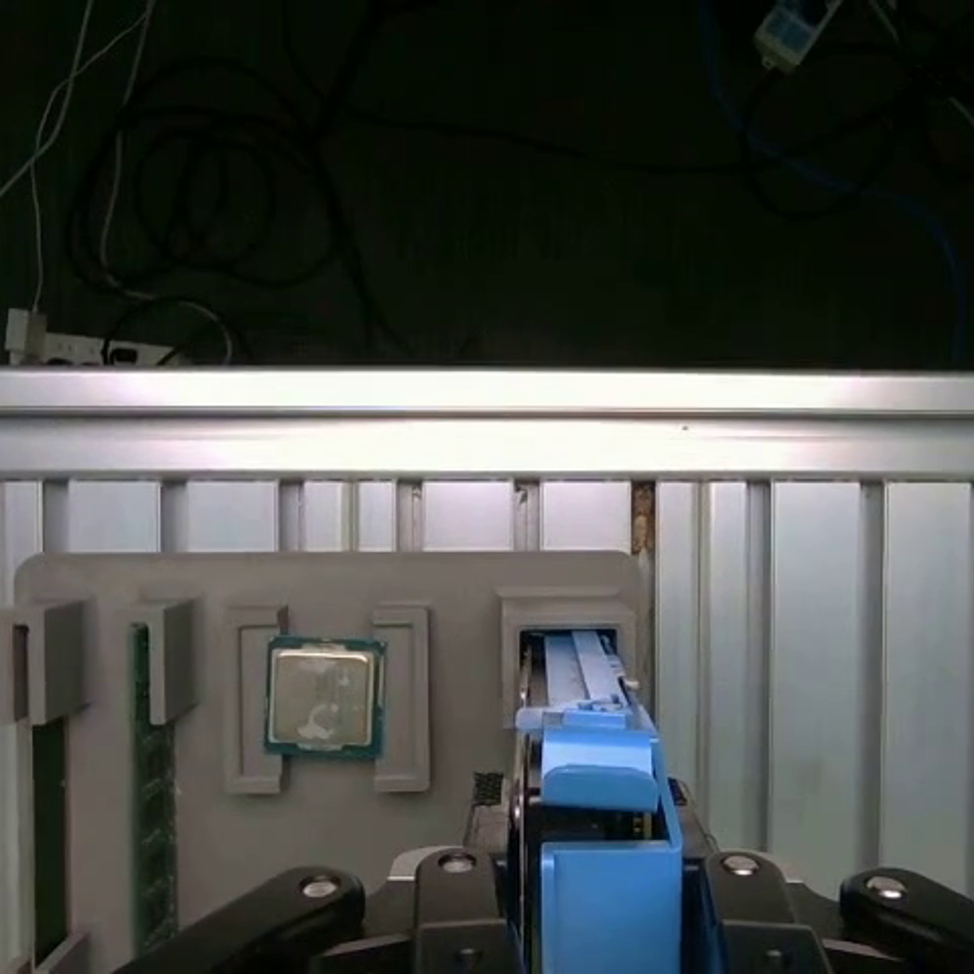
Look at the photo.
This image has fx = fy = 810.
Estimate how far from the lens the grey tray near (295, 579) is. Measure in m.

roughly 0.262 m

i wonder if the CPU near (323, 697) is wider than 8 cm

no

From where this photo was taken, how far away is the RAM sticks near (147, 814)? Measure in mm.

roughly 243 mm

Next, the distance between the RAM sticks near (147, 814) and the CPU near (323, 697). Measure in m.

roughly 0.063 m

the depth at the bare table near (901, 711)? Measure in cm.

roughly 28.0 cm

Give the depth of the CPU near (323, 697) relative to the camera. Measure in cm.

roughly 25.2 cm

